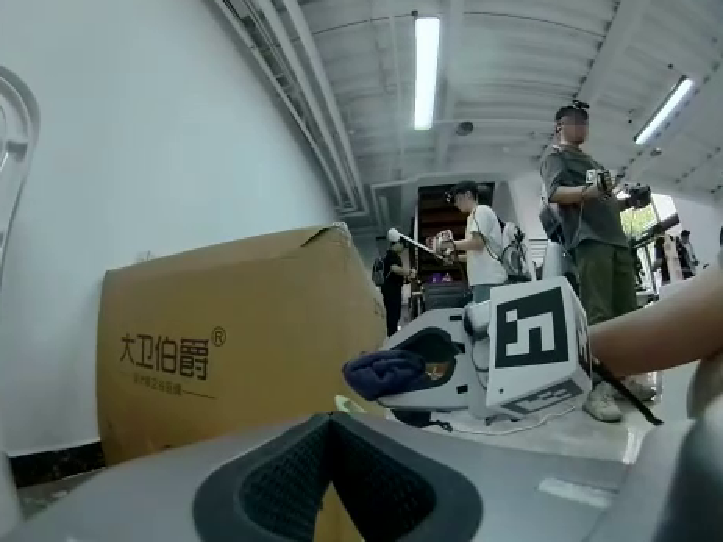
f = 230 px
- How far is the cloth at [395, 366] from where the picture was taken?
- I'd say 22.4 cm.
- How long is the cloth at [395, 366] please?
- About 8.4 cm, I think.
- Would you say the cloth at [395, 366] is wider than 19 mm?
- yes
